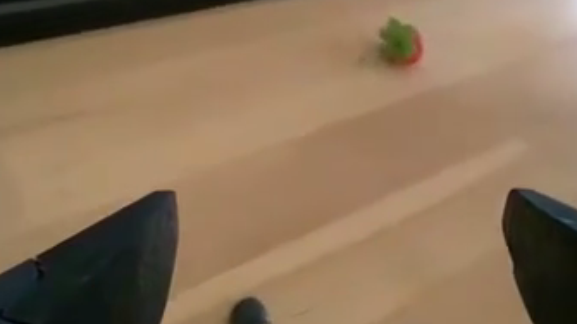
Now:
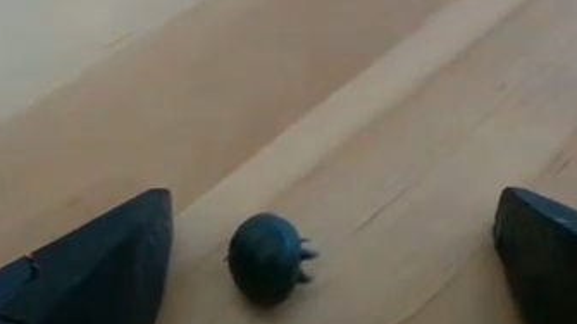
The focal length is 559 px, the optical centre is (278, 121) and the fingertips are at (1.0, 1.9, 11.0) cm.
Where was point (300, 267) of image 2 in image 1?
out of view
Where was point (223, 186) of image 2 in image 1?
[228, 274]
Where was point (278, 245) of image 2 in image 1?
[256, 313]
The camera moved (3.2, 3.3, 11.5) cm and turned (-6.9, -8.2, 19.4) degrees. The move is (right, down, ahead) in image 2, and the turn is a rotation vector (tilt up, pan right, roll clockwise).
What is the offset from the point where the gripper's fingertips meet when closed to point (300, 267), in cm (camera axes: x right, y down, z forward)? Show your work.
Match in image 1: out of view, so can't triangulate
Depth: about 9.6 cm
Right of the camera = (x - centre x) * depth / focal length = (300 - 278) * 9.6 / 559 = 0.4 cm
Down from the camera = (y - centre y) * depth / focal length = (267 - 121) * 9.6 / 559 = 2.5 cm
Offset = (right, down, depth) - fingertips = (0.4, 2.5, 9.6) - (1.0, 1.9, 11.0) = (-0.6, 0.6, -1.4) cm
Would the fingertips close on that exact spot? yes
